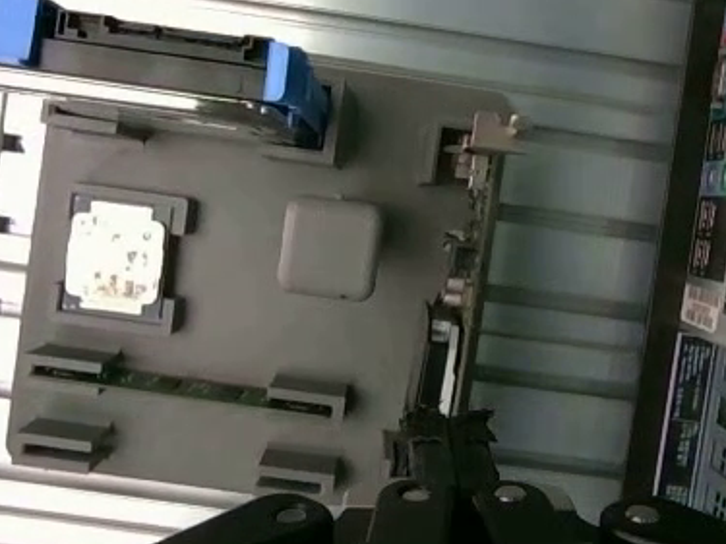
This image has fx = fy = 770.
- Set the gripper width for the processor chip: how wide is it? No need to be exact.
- roughly 45 millimeters
